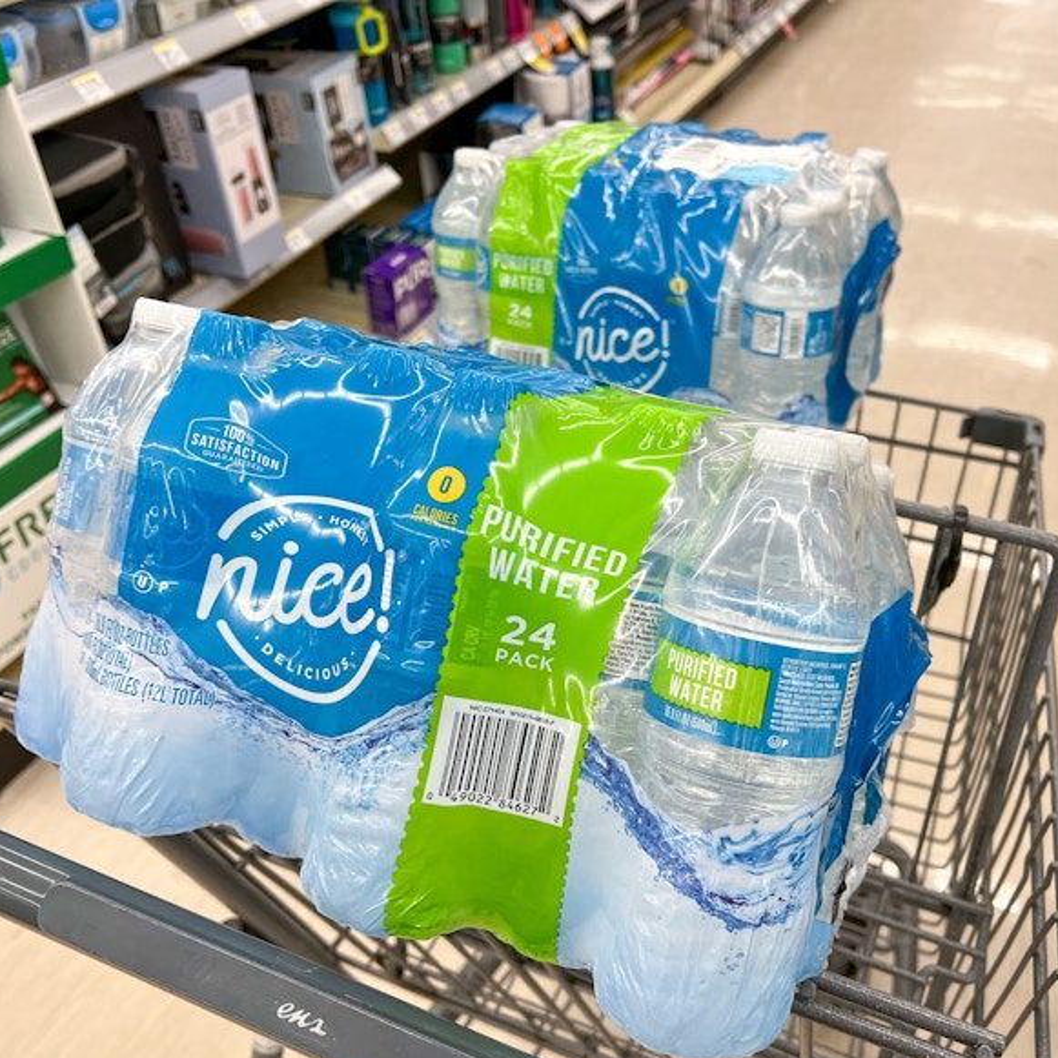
The photo places the 24 pack of bottled water @ (483, 651) at a depth of 520 millimeters.
The clear plastic water bottle @ (758, 643) sits 483 millimeters from the camera.
From the clear plastic water bottle @ (758, 643) to the 24 pack of bottled water @ (483, 651) it is 99 millimeters.
The camera is separated from the surface at (153, 354) by 545 millimeters.
The camera sees the surface at (423, 543) at a depth of 520 millimeters.
